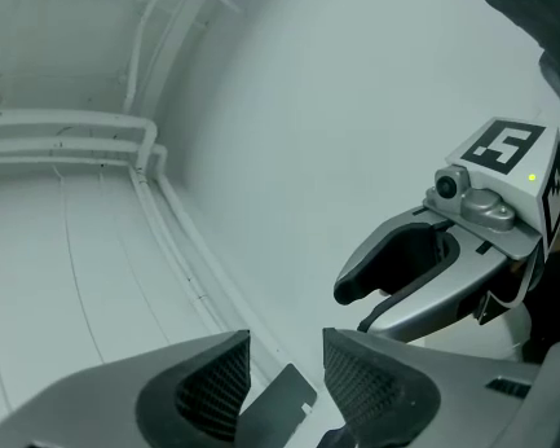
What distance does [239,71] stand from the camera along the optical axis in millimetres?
1161

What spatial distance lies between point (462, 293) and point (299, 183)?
93.2cm

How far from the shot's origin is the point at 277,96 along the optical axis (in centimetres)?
102.9

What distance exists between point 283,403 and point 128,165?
199.0 centimetres

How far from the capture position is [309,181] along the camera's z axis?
0.955m

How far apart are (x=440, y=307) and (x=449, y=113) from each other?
0.976 meters

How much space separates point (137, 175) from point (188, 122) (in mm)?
597

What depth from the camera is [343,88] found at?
2.765 ft

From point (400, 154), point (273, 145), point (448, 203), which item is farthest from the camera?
point (273, 145)

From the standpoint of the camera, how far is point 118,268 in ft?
3.035

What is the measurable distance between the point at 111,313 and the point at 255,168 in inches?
43.33

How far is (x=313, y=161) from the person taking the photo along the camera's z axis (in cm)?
93.9

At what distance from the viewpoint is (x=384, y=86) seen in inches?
29.36

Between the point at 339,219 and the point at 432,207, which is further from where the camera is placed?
the point at 339,219

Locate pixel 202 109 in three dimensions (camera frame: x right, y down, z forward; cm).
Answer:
(-59.9, -88.7, 134.7)

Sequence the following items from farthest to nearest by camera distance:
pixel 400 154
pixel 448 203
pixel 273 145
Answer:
1. pixel 273 145
2. pixel 400 154
3. pixel 448 203

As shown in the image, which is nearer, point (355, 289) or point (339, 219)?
point (355, 289)

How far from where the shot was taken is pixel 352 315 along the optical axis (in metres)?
0.858

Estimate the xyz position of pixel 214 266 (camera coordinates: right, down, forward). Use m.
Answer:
(-0.424, 0.268, 1.202)

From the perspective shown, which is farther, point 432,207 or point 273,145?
point 273,145

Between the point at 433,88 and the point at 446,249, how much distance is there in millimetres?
980

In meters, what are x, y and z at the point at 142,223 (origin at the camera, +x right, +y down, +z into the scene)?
(-0.970, -0.013, 1.230)

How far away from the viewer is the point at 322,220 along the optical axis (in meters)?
0.928
